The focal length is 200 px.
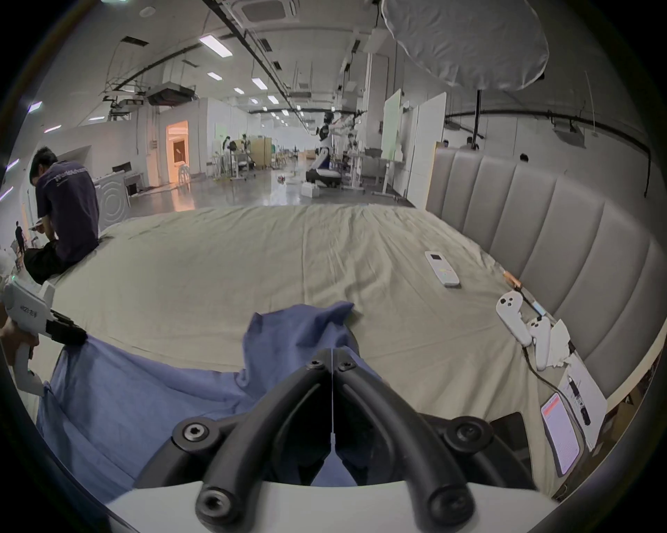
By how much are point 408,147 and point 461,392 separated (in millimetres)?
3834

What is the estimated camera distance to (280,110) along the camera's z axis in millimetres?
5213

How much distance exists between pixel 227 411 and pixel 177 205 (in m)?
4.069

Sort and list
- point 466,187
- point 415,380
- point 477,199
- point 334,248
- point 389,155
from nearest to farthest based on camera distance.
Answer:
point 415,380
point 334,248
point 477,199
point 466,187
point 389,155

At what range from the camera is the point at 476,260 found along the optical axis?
0.508m

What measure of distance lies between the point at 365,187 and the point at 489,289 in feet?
13.566

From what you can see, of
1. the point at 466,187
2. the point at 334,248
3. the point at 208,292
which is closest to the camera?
the point at 208,292

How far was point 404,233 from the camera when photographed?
2.083 feet

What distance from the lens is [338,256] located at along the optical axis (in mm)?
479

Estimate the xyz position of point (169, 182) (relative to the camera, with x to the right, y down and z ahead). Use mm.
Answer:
(-5752, -2968, 4878)

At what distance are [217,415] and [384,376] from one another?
213 millimetres

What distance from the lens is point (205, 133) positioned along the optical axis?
15.153ft

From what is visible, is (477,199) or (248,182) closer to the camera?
(477,199)

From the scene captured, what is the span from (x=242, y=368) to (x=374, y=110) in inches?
244.49

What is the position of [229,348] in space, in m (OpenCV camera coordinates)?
(-0.148, 0.116, 0.241)

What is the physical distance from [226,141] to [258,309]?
7286mm

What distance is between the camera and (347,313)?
30.5 centimetres

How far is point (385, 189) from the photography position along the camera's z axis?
3.645 meters

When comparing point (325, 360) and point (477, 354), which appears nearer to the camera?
point (325, 360)

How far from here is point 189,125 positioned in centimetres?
427.3

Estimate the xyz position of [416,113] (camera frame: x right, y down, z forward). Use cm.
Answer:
(138.5, -257.1, 246.2)

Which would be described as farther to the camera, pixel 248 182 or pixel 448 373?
pixel 248 182

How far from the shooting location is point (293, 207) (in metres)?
0.814
